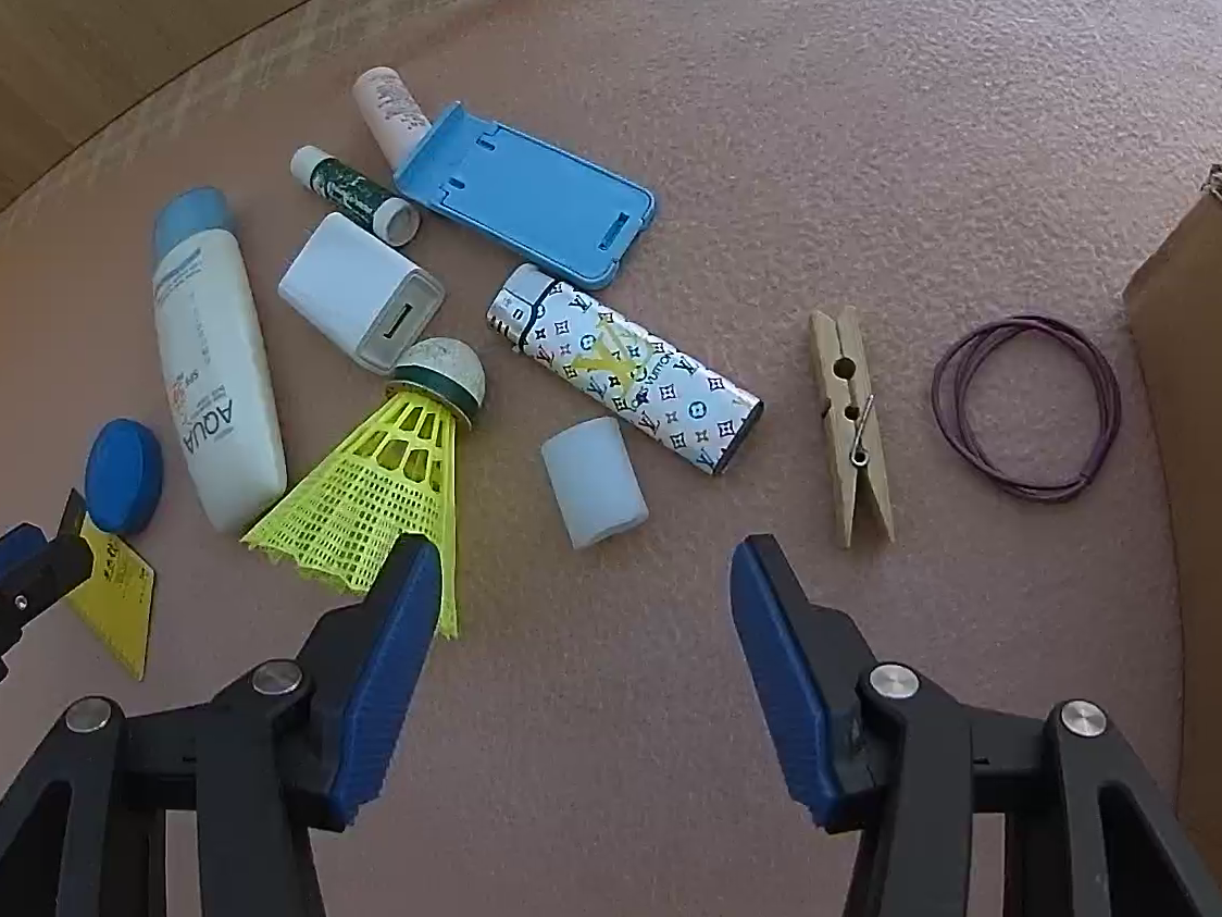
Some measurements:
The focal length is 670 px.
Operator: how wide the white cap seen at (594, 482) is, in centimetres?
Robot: About 2 cm
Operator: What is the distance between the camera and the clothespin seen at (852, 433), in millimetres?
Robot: About 149 mm
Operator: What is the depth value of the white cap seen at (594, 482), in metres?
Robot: About 0.17 m
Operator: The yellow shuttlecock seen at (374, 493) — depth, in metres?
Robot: About 0.15 m
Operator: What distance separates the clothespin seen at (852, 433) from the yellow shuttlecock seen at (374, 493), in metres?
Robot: About 0.11 m
